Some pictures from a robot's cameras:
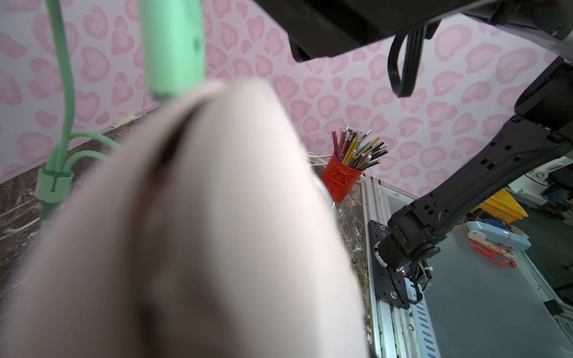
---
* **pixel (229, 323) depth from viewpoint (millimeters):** 60
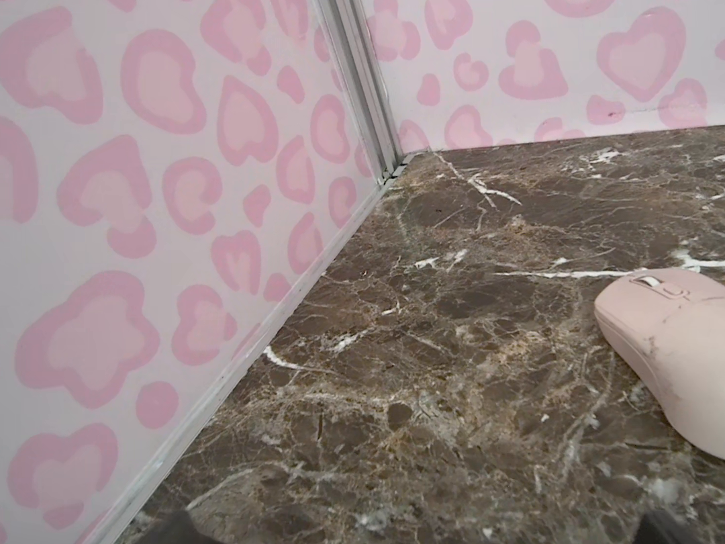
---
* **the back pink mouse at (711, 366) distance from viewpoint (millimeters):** 176
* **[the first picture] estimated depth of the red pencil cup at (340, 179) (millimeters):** 533
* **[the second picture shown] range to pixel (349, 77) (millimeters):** 529
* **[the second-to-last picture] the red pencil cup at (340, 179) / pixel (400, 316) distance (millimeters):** 298
